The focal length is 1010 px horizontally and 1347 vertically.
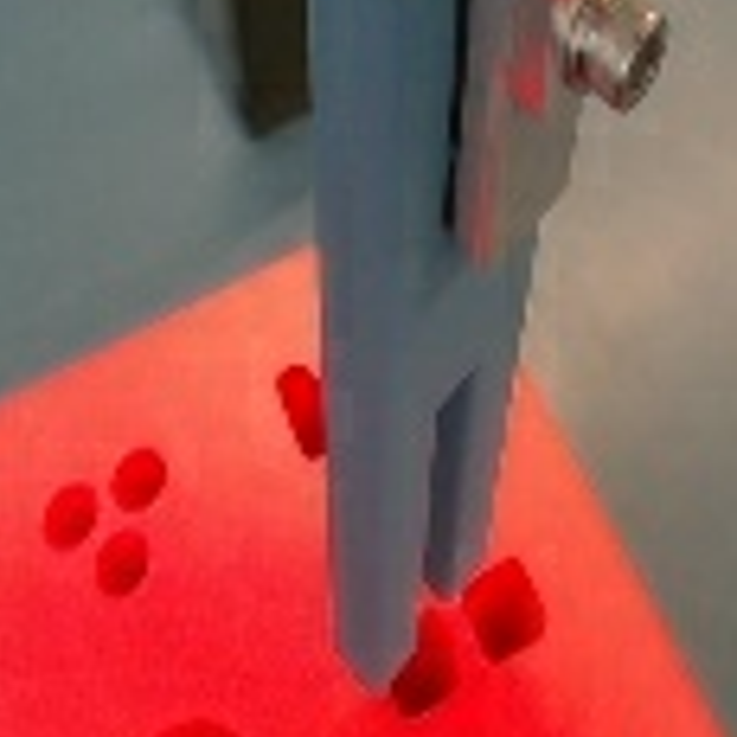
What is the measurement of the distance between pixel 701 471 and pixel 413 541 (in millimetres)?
178

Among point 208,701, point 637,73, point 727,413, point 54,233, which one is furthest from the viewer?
point 54,233

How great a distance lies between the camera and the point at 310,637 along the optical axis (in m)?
0.262

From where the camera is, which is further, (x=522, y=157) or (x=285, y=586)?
(x=285, y=586)

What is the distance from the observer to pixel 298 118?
419 mm

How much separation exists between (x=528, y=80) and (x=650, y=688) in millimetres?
169

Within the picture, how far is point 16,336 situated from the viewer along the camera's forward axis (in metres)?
0.374

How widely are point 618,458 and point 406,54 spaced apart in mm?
243

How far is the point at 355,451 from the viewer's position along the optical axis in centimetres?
17.0

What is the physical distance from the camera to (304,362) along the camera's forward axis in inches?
11.85

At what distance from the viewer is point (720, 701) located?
0.988 ft

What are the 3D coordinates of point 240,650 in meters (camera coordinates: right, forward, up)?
(-0.033, 0.261, -0.055)

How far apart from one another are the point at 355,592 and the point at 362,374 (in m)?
0.053

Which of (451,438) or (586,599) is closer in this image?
(451,438)

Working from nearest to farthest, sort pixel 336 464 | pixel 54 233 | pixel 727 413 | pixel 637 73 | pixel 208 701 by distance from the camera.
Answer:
1. pixel 637 73
2. pixel 336 464
3. pixel 208 701
4. pixel 727 413
5. pixel 54 233

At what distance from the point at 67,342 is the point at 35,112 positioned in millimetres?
99

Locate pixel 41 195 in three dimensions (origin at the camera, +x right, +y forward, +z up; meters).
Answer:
(-0.132, 0.406, 0.052)

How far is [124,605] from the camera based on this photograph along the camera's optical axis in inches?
10.56

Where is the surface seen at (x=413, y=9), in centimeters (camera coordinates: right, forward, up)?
(0.5, 11.4, 3.1)

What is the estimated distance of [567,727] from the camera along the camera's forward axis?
0.248 meters

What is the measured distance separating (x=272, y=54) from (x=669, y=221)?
0.162 metres

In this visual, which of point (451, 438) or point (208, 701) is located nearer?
point (451, 438)

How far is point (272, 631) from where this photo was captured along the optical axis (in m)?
0.263
